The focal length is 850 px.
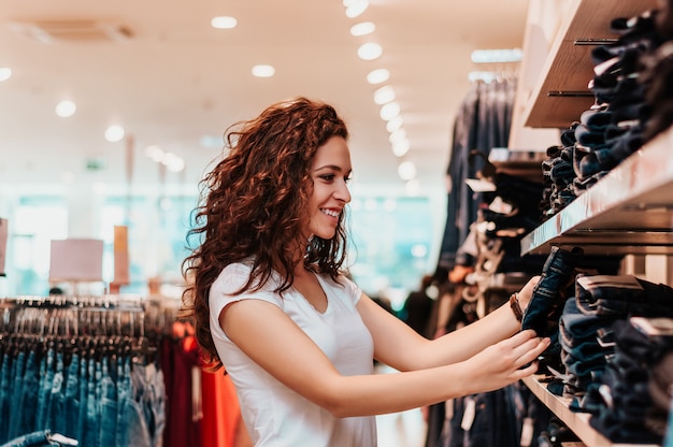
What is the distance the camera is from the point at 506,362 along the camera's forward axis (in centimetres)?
165

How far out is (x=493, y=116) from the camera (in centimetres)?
472

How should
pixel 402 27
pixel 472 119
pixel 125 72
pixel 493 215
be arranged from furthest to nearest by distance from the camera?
pixel 125 72 > pixel 402 27 > pixel 472 119 > pixel 493 215

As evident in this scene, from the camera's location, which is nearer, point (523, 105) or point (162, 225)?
point (523, 105)

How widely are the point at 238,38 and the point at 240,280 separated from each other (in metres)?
4.72

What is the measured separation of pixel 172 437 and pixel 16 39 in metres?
4.20

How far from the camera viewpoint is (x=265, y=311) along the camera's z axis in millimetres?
1938

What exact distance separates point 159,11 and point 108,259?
11.2 m

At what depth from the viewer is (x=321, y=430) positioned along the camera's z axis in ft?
6.70

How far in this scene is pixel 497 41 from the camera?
252 inches

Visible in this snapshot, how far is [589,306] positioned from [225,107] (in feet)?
26.9

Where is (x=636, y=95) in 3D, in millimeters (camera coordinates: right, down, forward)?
(394, -168, 1110)

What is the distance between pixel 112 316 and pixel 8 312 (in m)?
0.39

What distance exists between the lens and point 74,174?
14.0 meters

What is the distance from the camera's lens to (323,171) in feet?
7.07

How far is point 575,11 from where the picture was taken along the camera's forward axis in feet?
4.99

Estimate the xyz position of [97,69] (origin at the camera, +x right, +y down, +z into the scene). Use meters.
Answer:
(-2.12, -1.37, 7.51)

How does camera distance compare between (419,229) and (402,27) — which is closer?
(402,27)

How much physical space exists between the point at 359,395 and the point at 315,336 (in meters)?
0.31

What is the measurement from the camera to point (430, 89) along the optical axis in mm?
8133

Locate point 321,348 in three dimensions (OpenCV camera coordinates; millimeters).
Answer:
(-35, 302, 2041)

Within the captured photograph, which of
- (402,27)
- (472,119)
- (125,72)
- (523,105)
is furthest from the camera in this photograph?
(125,72)
